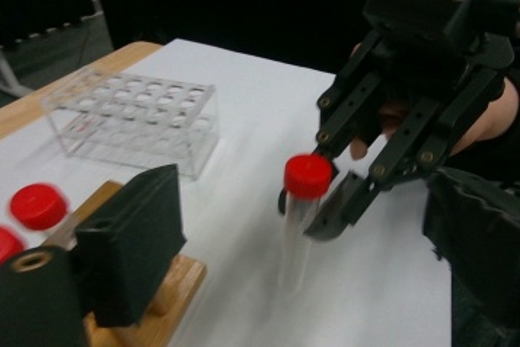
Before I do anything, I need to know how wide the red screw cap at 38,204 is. 2 cm
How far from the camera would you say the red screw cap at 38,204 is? 14 cm
